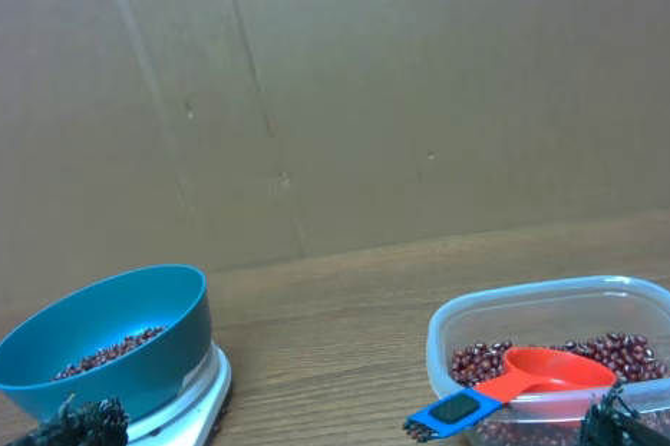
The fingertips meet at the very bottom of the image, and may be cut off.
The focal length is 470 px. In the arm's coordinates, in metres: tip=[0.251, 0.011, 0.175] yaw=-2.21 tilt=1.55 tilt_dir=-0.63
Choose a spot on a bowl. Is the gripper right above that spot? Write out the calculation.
Bowl: pixel (152, 296)
Going straight down, the gripper lands: below the image
Offset right in the image ≈ -0.225 m
Offset up in the image ≈ 0.314 m
Image right, in the arm's axes = (cos(yaw), sin(yaw)) = (cos(-2.21), sin(-2.21)) = (-0.597, -0.803)
Image up, in the arm's axes = (-sin(yaw), cos(yaw)) = (0.803, -0.597)
Move = offset right · image right + offset up · image up = -0.225 · (-0.597, -0.803) + 0.314 · (0.803, -0.597) = (0.386, -0.007) m
New position = tip + move = (0.251, 0.011) + (0.386, -0.007) = (0.637, 0.004) m
Distance to move = √(0.386² + (-0.007)²) = 0.386 m
Lined up (within 0.02 m)? 0.386 ≥ 0.02, so no
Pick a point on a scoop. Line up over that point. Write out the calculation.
Scoop: pixel (426, 428)
Going straight down, the gripper lands: below the image
Offset right in the image ≈ 0.013 m
Offset up in the image ≈ 0.086 m
Image right, in the arm's axes = (cos(yaw), sin(yaw)) = (cos(-2.21), sin(-2.21)) = (-0.597, -0.803)
Image up, in the arm's axes = (-sin(yaw), cos(yaw)) = (0.803, -0.597)
Move = offset right · image right + offset up · image up = 0.013 · (-0.597, -0.803) + 0.086 · (0.803, -0.597) = (0.061, -0.062) m
New position = tip + move = (0.251, 0.011) + (0.061, -0.062) = (0.312, -0.051) m
Distance to move = √(0.061² + (-0.062)²) = 0.087 m
Already lined up (within 0.02 m)? 0.087 ≥ 0.02, so no
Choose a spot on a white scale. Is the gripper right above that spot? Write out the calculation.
White scale: pixel (168, 436)
Going straight down, the gripper lands: below the image
Offset right in the image ≈ -0.178 m
Offset up in the image ≈ 0.183 m
Image right, in the arm's axes = (cos(yaw), sin(yaw)) = (cos(-2.21), sin(-2.21)) = (-0.597, -0.803)
Image up, in the arm's axes = (-sin(yaw), cos(yaw)) = (0.803, -0.597)
Move = offset right · image right + offset up · image up = -0.178 · (-0.597, -0.803) + 0.183 · (0.803, -0.597) = (0.253, 0.034) m
New position = tip + move = (0.251, 0.011) + (0.253, 0.034) = (0.504, 0.045) m
Distance to move = √(0.253² + 0.034²) = 0.255 m
Lined up (within 0.02 m)? 0.255 ≥ 0.02, so no
